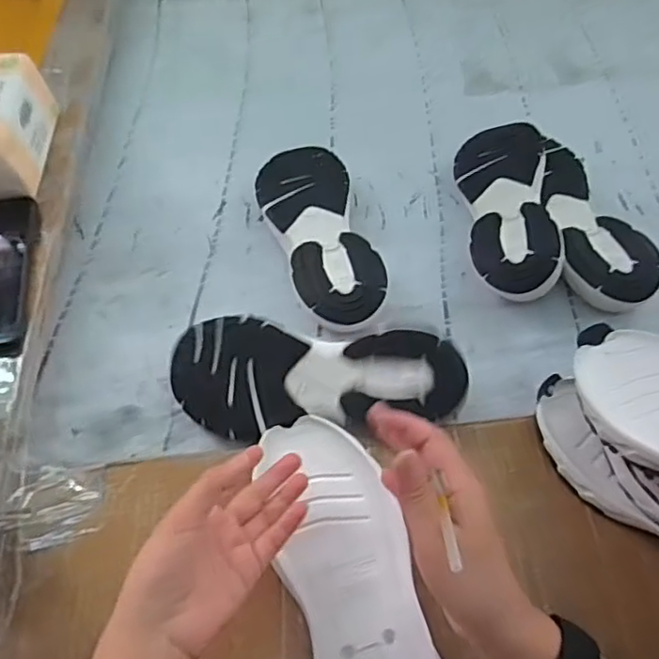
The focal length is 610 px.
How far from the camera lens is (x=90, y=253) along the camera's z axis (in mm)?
679

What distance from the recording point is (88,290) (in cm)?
65.1

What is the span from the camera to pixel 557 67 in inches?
32.51

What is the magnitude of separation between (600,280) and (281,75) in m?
0.518

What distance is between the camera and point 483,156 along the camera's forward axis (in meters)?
0.684

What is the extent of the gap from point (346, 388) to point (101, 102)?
529mm

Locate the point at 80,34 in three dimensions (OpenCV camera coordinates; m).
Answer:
(-0.310, -0.370, 0.765)

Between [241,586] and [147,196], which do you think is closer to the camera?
[241,586]

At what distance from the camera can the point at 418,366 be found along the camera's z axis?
50.0 centimetres

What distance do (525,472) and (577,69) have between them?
621 millimetres

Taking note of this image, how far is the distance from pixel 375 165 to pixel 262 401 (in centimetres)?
34.5

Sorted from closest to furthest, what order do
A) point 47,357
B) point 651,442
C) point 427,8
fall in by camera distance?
point 651,442 → point 47,357 → point 427,8

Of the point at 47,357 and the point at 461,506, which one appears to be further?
the point at 47,357

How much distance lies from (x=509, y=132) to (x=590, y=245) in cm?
18.2

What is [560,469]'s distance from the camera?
486mm

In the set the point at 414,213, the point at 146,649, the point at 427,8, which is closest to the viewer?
the point at 146,649

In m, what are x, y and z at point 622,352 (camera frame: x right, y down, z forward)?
(0.225, 0.017, 0.454)

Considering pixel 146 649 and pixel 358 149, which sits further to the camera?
pixel 358 149

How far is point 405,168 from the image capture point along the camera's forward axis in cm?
73.1

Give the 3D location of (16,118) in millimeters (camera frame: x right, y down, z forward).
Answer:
(-301, -205, 607)

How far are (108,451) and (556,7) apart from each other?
2.967 ft

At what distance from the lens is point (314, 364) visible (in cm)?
52.8

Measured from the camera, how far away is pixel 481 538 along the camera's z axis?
0.345 metres
